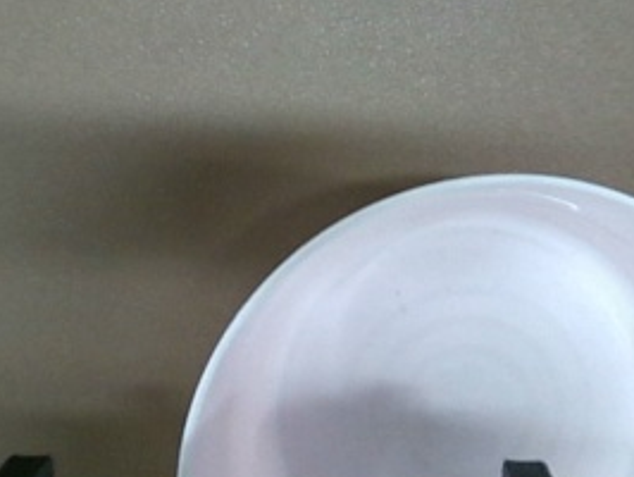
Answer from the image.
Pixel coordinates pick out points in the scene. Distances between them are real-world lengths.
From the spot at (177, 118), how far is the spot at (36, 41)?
1.4 in
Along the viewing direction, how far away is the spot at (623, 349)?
8.4 in
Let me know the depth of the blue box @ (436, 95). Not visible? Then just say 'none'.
none
